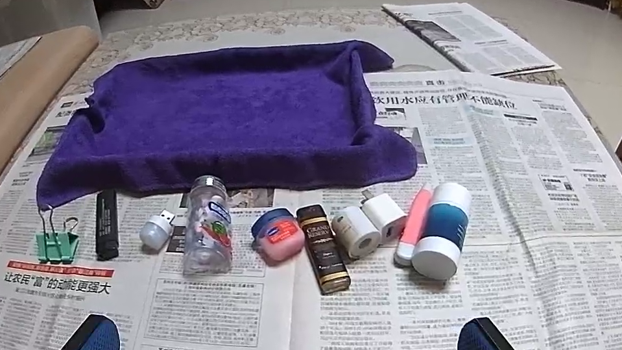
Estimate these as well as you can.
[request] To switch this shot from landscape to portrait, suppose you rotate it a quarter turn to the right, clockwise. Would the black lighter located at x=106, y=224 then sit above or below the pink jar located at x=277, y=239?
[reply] Above
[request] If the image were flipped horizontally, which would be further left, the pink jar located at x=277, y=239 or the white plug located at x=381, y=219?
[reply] The white plug
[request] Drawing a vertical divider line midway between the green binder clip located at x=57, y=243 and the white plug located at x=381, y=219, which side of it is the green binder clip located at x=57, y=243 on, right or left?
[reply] Left
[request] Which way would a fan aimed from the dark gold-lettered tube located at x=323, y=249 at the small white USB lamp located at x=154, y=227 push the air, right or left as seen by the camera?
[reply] Left
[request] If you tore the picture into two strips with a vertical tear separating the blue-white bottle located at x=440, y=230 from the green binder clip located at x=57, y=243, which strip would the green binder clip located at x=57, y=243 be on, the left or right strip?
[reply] Left
